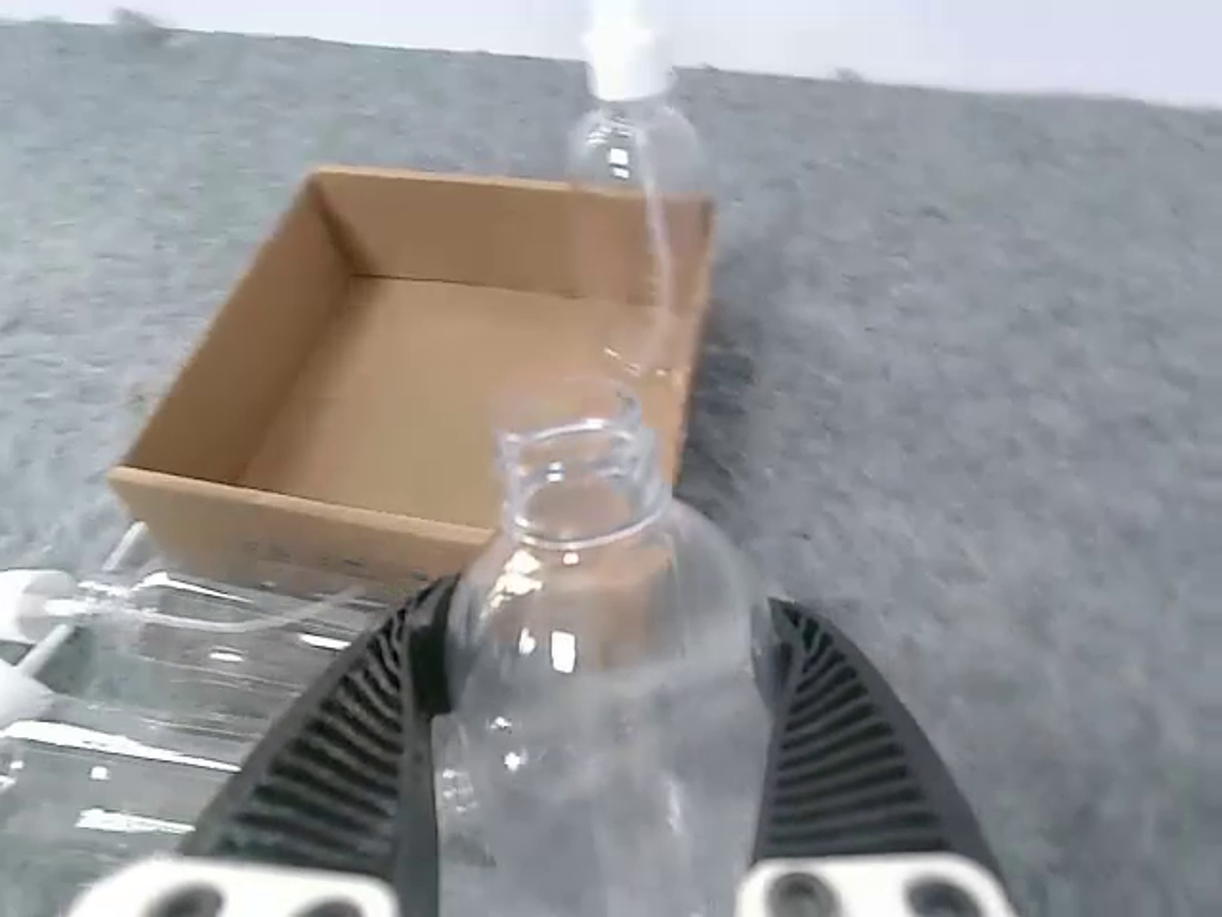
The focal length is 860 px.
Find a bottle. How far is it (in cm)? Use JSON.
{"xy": [638, 176], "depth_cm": 26.8}
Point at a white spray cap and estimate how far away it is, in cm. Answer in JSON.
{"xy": [625, 48], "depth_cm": 23.5}
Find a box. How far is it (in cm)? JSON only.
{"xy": [319, 438], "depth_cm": 32.9}
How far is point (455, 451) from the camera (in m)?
0.323
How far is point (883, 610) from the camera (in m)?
0.273
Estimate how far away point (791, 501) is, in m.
0.299
